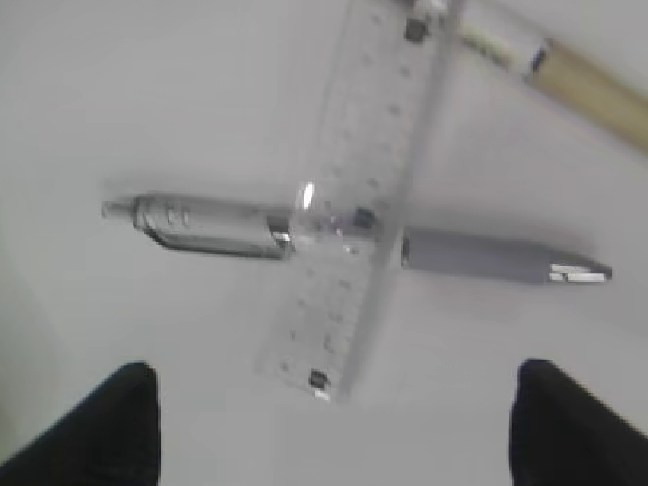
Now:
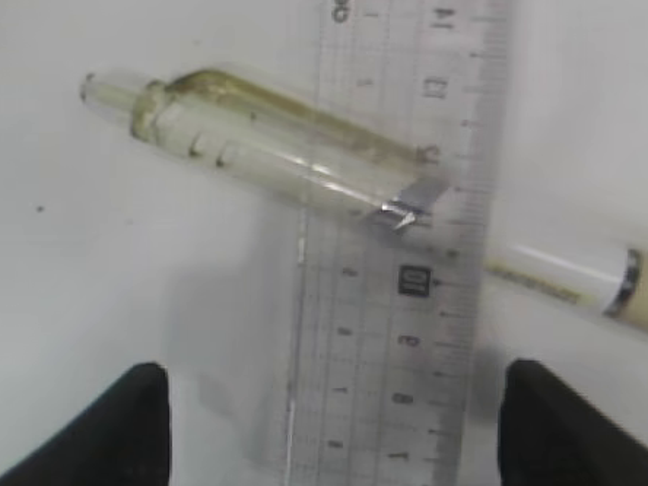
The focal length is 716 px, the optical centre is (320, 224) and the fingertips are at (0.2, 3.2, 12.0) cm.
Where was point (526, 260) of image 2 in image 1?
[483, 33]
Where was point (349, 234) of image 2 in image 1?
[381, 0]
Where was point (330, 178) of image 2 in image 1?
out of view
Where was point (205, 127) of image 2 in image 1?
out of view
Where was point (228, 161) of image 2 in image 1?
out of view
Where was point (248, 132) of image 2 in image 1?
out of view
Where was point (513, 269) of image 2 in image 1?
[474, 38]
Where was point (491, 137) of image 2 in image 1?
out of view
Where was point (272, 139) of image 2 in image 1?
out of view
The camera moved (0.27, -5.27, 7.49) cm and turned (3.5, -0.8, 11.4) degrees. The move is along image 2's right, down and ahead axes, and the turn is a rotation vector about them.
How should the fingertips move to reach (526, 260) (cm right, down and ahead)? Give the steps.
Same point in image 1: (483, 33)
Lens distortion: small
Without the rotation = (483, 33) rotated by (-3.5, 0.8, -11.4) degrees = (455, 50)
Shift in y = 50 - 260 = -210 px
Pixels from centre = 50 - 224 = -174 px
Depth = (focal length · move down - pixels from centre · move ahead) / shift = (716 · (-5.27) - (-174) · 7.49) / (-210) = (-3773.32 - (-1303.26)) / (-210) = -2470.06 / (-210) = 11.8 cm
Right of the camera = (x - centre x) · depth / focal length = (526 - 320) · 11.8 / 716 = 3.4 cm
Down from the camera = (y - centre y) · depth / focal length = (260 - 224) · 11.8 / 716 = 0.6 cm
From the fingertips = (right, down, depth) - fingertips = (3.4, 0.6, 11.8) - (0.2, 3.2, 12.0) = (3.2, -2.6, -0.2) cm
Between the fingers? no
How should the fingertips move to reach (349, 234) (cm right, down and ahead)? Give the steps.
Same point in image 1: (381, 0)
Lens distortion: small
Without the rotation = (381, 0) rotated by (-3.5, 0.8, -11.4) degrees = (349, 38)
Shift in y = 38 - 234 = -196 px
Pixels from centre = 38 - 224 = -186 px
Depth = (focal length · move down - pixels from centre · move ahead) / shift = (716 · (-5.27) - (-186) · 7.49) / (-196) = (-3773.32 - (-1393.14)) / (-196) = -2380.18 / (-196) = 12.1 cm
Right of the camera = (x - centre x) · depth / focal length = (349 - 320) · 12.1 / 716 = 0.5 cm
Down from the camera = (y - centre y) · depth / focal length = (234 - 224) · 12.1 / 716 = 0.2 cm
From the fingertips = (right, down, depth) - fingertips = (0.5, 0.2, 12.1) - (0.2, 3.2, 12.0) = (0.3, -3.0, 0.1) cm
Between the fingers? no
